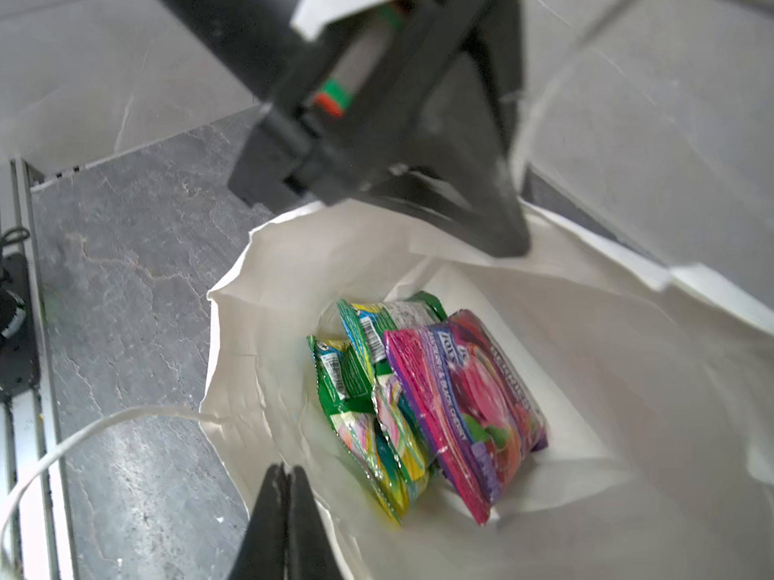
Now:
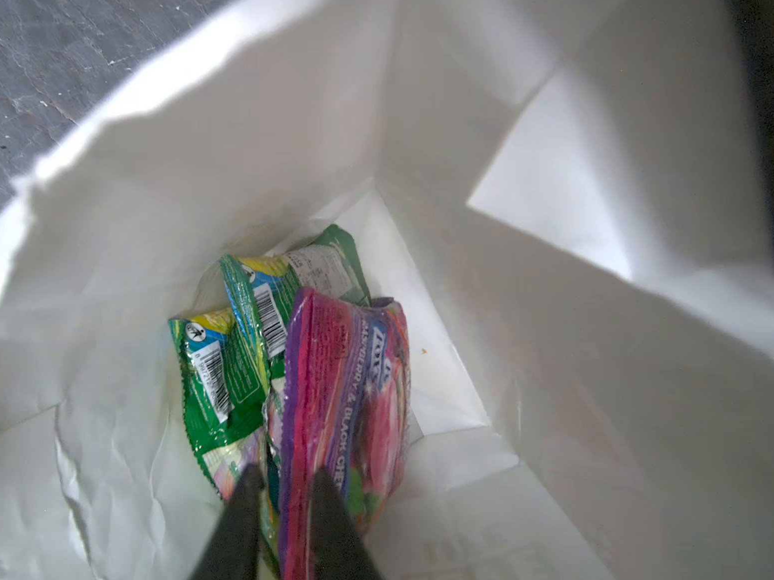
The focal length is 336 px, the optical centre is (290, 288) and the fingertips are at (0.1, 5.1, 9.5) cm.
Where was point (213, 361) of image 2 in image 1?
[334, 363]
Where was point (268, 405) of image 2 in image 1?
[375, 393]
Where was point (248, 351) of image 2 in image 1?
[358, 359]
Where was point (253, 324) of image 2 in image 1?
[361, 341]
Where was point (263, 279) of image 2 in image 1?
[365, 313]
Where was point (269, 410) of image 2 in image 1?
[377, 396]
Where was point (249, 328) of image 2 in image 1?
[358, 343]
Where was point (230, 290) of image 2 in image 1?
[344, 320]
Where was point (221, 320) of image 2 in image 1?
[338, 343]
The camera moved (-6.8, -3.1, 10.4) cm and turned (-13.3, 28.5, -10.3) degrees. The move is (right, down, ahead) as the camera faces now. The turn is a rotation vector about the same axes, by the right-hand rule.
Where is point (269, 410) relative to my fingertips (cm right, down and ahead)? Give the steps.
Match in image 1: (377, 396)
Lens distortion: small
Without the rotation = (377, 396) rotated by (13.3, -28.5, 10.3) degrees = (193, 312)
Shift in y = 312 - 410 = -98 px
Pixels from centre = 312 - 288 = 24 px
Depth = (focal length * move down - pixels from centre * move ahead) / shift = (336 * (-3.1) - 24 * 10.4) / (-98) = (-1041.6 - 249.6) / (-98) = -1291.2 / (-98) = 13.2 cm
Right of the camera ≈ -0.8 cm
Down from the camera ≈ 4.5 cm
From the fingertips = (right, down, depth) - fingertips = (-0.8, 4.5, 13.2) - (0.1, 5.1, 9.5) = (-0.9, -0.6, 3.7) cm
If I closed now, would that point be between the fingertips? no
